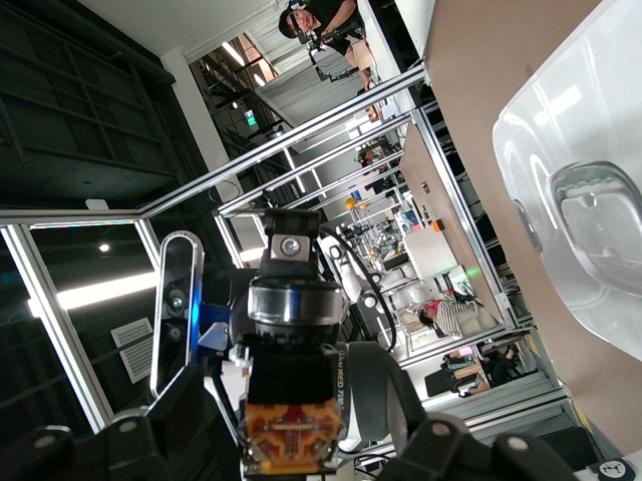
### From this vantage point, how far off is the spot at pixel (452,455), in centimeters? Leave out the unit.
10.0

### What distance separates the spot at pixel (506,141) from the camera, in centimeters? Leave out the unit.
37.4

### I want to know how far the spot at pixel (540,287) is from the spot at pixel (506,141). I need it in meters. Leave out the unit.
0.824

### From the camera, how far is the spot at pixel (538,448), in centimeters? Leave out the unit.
9.9

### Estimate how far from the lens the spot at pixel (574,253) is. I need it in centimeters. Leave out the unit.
33.3

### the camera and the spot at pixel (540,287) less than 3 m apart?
Yes

